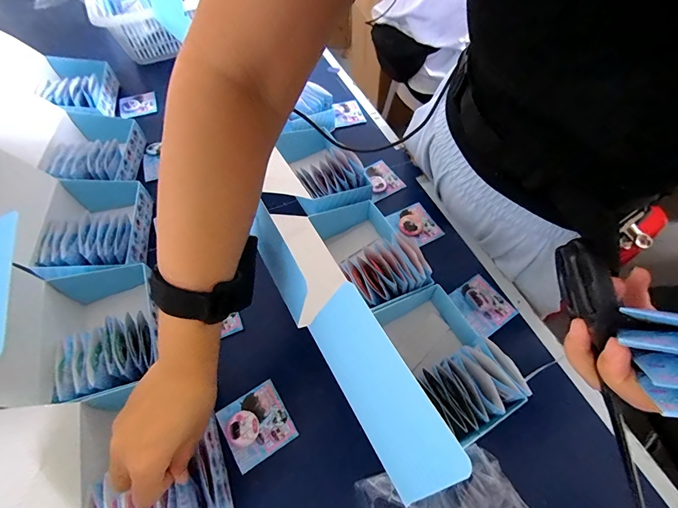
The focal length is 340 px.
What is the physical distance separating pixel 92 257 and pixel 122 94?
457mm

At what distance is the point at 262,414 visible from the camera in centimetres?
37.4

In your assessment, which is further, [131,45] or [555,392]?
[131,45]

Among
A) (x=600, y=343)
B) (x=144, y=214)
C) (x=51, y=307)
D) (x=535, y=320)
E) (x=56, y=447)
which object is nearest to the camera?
(x=600, y=343)

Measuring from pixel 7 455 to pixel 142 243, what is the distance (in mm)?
265

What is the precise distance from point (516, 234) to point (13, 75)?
770mm

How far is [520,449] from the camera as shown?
14.75 inches

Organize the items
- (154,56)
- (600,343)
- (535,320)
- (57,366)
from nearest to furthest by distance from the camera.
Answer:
(600,343)
(57,366)
(535,320)
(154,56)

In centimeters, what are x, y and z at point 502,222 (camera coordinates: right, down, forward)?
(18.8, -3.6, 38.9)

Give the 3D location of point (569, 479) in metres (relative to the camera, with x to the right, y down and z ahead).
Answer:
(0.236, 0.231, 0.347)

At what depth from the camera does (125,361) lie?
34.6 centimetres

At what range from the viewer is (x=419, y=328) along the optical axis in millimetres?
428

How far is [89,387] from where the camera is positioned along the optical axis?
33.6 centimetres

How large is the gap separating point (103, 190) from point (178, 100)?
406 millimetres

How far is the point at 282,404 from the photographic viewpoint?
382 millimetres

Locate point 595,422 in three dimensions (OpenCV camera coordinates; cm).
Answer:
(27.1, 17.8, 35.7)

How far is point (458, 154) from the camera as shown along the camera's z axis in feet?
1.291

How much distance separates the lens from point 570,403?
37.6cm

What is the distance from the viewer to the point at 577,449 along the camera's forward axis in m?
0.356

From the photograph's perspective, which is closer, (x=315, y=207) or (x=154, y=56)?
(x=315, y=207)

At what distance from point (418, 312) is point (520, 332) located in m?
0.127

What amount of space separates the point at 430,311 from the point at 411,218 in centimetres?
14.3

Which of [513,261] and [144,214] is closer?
[513,261]
